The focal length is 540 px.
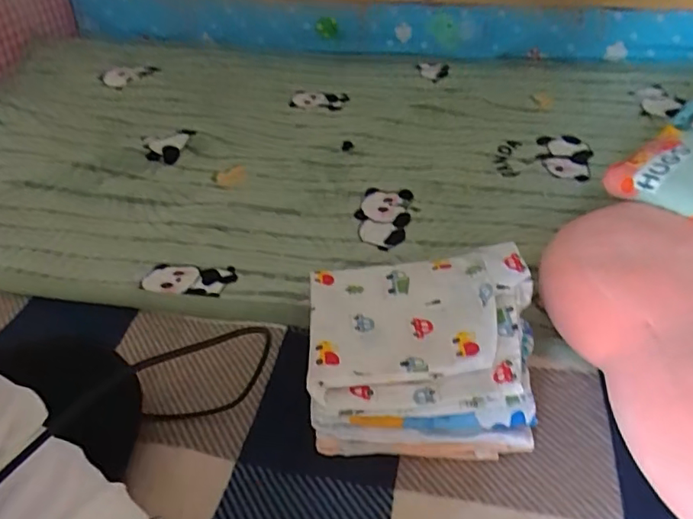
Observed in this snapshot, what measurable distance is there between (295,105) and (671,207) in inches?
28.09

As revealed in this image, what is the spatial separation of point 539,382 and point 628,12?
0.85 metres

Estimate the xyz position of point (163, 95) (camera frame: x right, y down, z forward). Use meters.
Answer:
(-0.359, -0.321, 1.057)

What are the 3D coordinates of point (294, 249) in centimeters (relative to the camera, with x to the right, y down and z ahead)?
(-7.0, -1.3, 72.2)

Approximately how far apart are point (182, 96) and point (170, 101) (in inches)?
1.40

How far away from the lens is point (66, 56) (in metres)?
1.18

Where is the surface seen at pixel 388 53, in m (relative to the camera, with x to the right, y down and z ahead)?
(0.095, -0.465, 1.213)

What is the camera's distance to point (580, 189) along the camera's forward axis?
789mm

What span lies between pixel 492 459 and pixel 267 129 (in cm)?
72.8

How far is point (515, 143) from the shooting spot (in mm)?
895

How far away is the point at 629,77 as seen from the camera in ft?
3.48

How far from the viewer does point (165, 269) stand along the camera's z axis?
688mm

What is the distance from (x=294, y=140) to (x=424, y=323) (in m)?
0.56

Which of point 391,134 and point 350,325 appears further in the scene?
point 391,134

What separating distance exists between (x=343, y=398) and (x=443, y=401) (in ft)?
0.27

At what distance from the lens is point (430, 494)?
18.17 inches

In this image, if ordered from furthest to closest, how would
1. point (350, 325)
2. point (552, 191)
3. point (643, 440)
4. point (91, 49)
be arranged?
1. point (91, 49)
2. point (552, 191)
3. point (350, 325)
4. point (643, 440)

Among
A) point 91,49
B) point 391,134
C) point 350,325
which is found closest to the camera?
point 350,325

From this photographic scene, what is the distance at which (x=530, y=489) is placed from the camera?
46.8 cm

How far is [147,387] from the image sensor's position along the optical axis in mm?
533

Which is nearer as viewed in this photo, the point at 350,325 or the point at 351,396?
the point at 351,396

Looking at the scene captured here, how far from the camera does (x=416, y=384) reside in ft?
1.50

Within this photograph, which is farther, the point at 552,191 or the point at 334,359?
the point at 552,191
